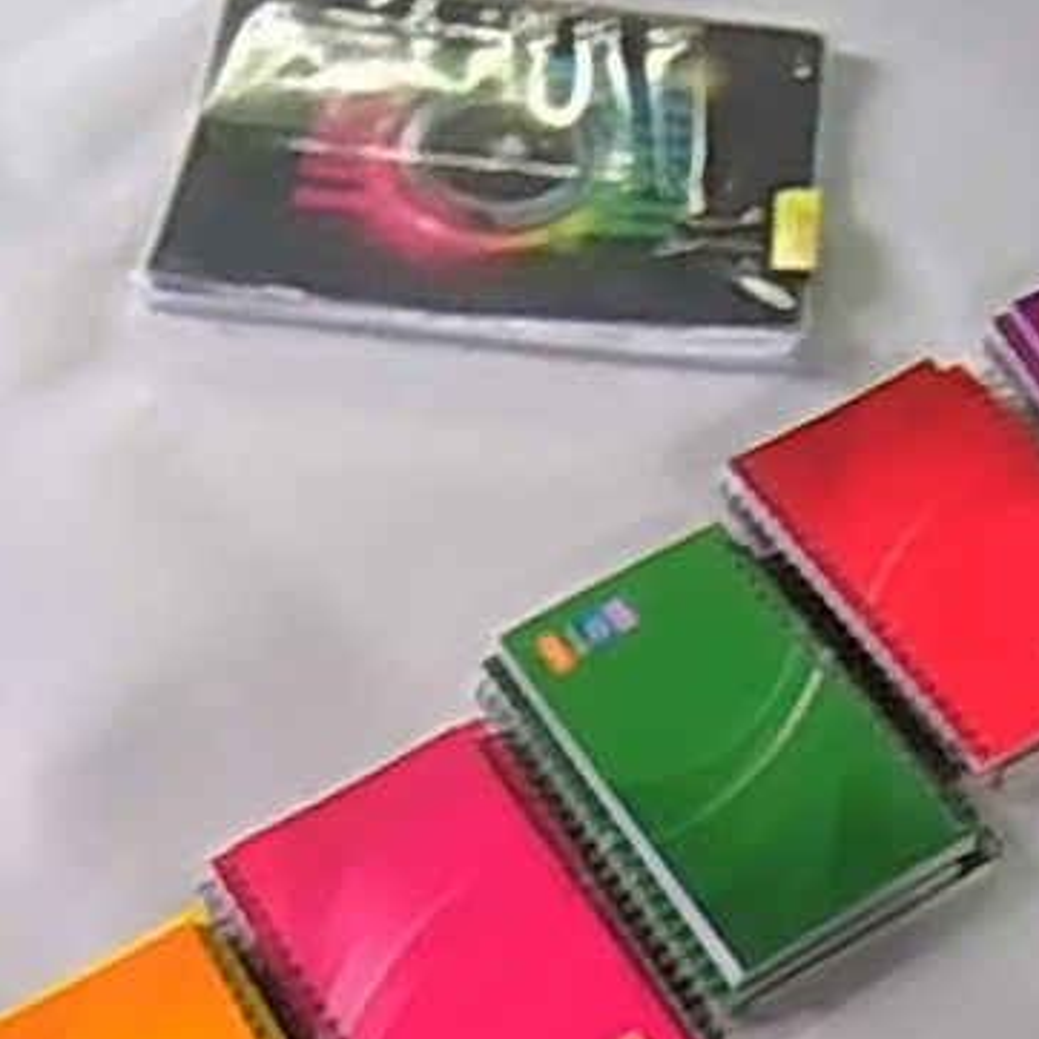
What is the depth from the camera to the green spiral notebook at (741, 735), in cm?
59.6
